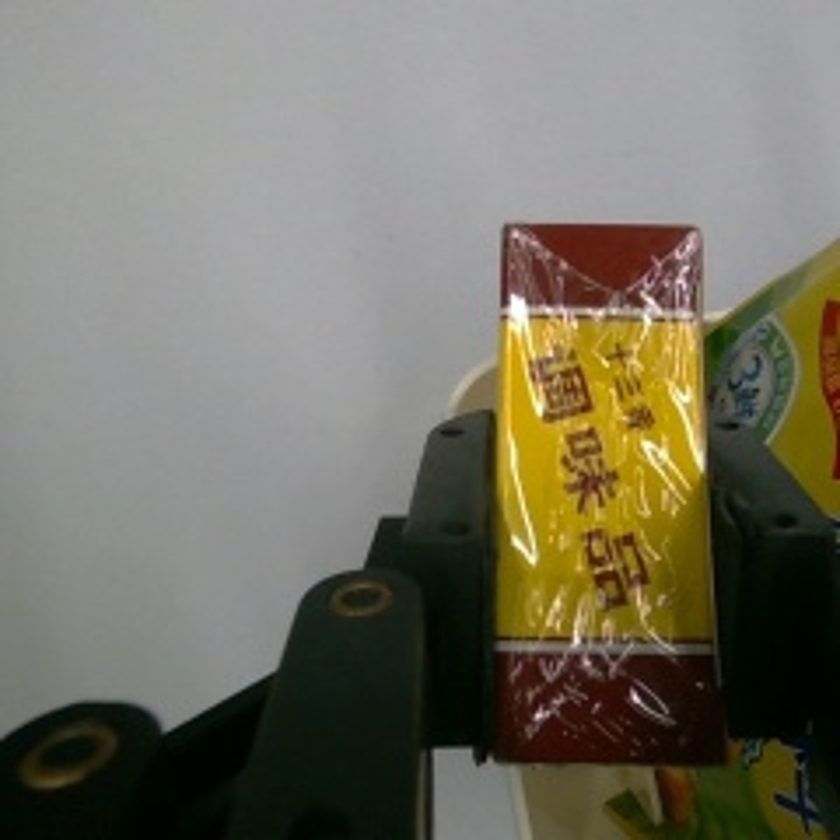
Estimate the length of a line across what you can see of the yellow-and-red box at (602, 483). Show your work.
Actual span ≈ 6.3 cm
Endpoints: (595, 230), (611, 761)
Span in pixels = √((611 - 595)² + (761 - 230)²) = 531 px
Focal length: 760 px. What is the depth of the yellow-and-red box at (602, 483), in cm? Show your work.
Depth = focal length × actual span / span in pixels = 760 × 6.3 / 531 = 9.0 cm
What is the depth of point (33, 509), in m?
0.24
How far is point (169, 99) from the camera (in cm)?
27.0
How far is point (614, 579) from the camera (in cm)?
8.7
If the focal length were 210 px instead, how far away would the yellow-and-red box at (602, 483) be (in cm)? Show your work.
Depth = focal length × actual span / span in pixels = 210 × 6.3 / 531 = 2.5 cm
